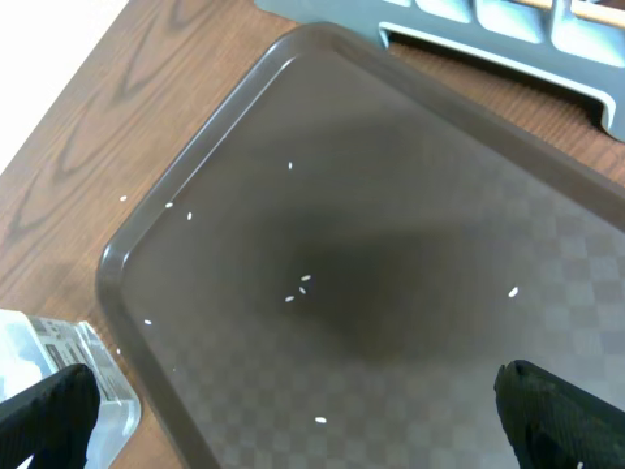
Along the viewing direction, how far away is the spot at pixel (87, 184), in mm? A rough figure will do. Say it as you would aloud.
Four hundred twenty-seven millimetres.
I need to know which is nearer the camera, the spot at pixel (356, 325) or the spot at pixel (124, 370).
The spot at pixel (356, 325).
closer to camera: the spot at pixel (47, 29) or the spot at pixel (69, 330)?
The spot at pixel (69, 330).
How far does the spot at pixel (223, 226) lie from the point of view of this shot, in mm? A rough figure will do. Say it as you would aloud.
Three hundred thirty-seven millimetres.
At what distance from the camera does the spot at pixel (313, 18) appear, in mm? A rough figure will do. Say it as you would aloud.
Three hundred forty-seven millimetres.
